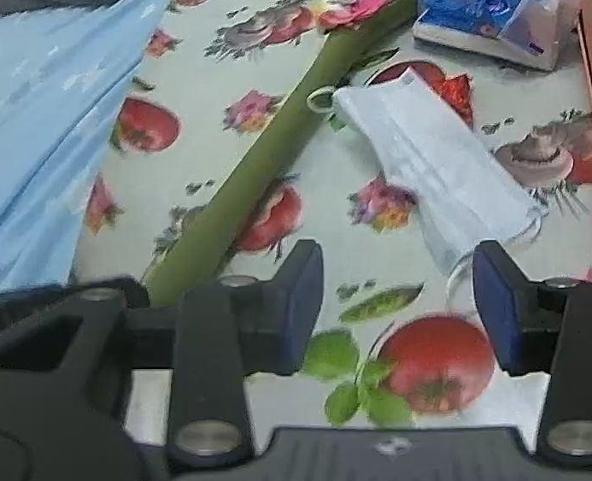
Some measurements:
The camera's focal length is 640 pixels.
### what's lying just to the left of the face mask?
A long green stem-like object is lying to the left of the mask.

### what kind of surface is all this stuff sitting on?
It's on a pale covering printed with tomatoes, flowers, mushrooms and leaves.

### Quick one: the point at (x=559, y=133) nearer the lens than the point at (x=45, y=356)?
no

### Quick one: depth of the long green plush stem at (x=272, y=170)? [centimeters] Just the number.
50.7

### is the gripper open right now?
Yes, its two jaws are apart with nothing between them.

